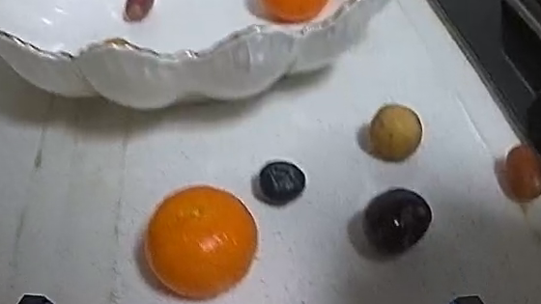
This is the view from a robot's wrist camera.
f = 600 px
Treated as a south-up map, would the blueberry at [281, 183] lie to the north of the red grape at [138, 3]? Yes
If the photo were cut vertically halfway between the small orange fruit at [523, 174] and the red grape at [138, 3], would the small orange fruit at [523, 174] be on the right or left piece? Right
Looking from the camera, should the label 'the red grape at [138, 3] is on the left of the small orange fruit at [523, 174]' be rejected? No
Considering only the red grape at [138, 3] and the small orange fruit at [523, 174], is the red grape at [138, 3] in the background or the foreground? The background
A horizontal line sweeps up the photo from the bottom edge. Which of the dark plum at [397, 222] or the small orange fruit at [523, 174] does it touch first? The dark plum
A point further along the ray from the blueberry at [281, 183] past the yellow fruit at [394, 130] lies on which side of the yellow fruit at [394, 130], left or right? Right
